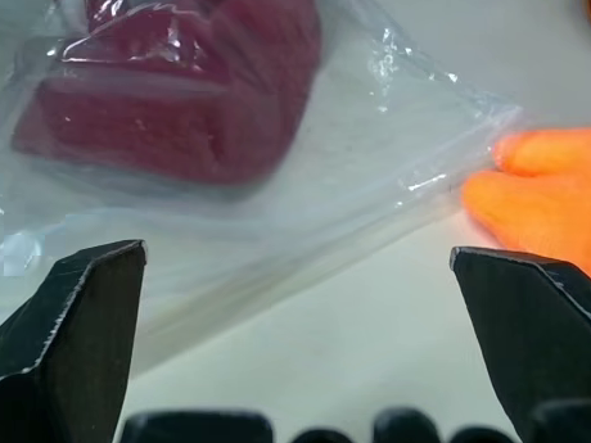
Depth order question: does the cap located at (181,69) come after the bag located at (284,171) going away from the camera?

no

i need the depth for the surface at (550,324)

0.073 meters

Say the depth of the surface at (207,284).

0.215 meters

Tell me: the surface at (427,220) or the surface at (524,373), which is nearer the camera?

the surface at (524,373)

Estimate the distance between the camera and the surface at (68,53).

0.224 meters

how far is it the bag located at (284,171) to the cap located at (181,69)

0.070 meters

